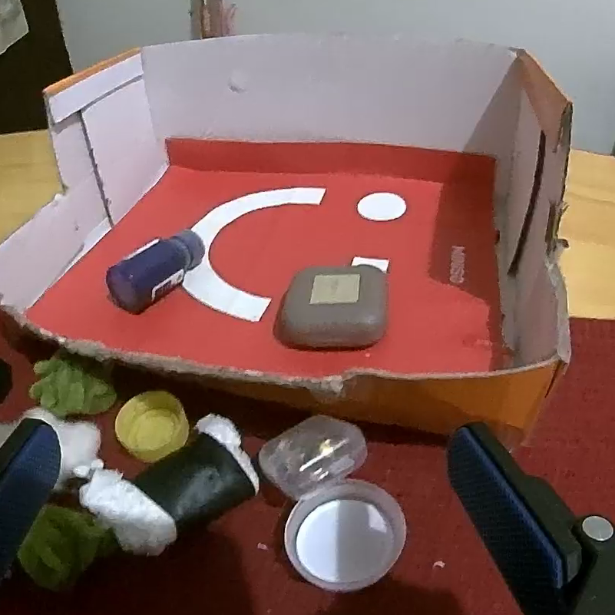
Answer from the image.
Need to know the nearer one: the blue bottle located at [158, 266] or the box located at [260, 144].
the blue bottle
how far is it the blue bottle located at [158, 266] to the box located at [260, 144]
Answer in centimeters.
14.9cm
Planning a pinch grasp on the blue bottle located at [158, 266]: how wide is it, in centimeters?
2.7cm
